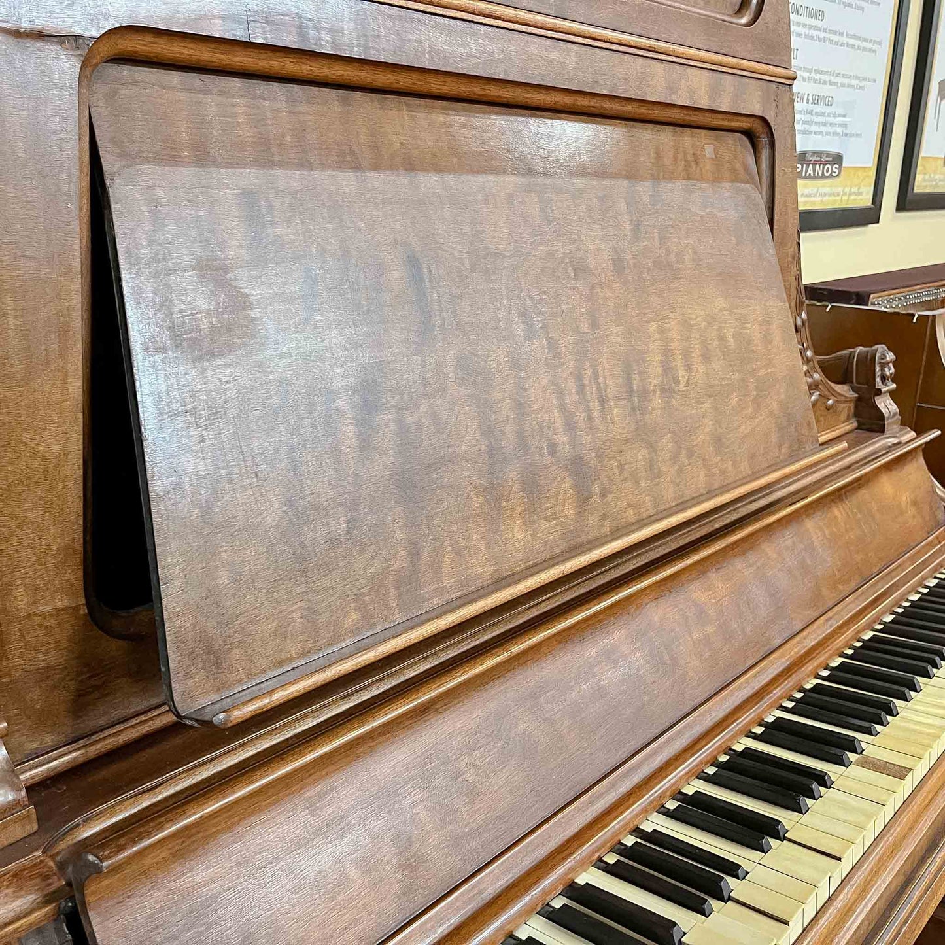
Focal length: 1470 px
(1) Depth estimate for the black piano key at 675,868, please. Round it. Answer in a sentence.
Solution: In this image, the depth of the black piano key at 675,868 is roughly 103 centimetres.
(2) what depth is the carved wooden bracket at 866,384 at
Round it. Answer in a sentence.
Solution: Relative to the camera, the carved wooden bracket at 866,384 sits at a depth of 164 centimetres.
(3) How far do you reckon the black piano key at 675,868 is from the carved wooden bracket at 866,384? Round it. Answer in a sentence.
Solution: As the crow flies, the black piano key at 675,868 to the carved wooden bracket at 866,384 is 78 centimetres.
